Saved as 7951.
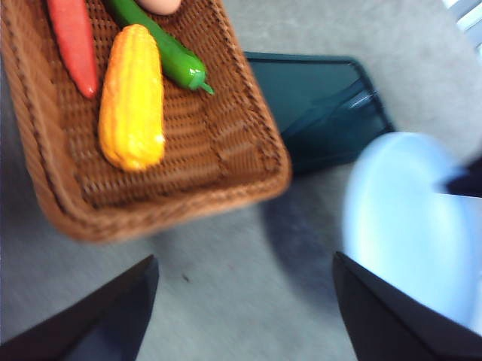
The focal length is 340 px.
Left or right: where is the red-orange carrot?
left
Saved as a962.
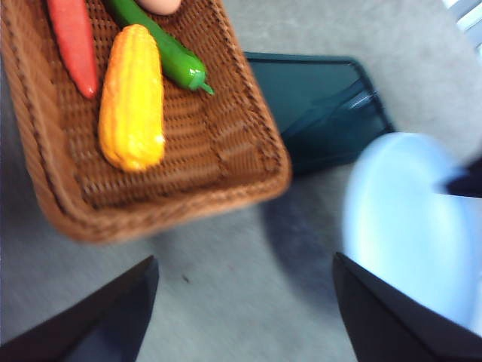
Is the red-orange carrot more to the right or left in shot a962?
left
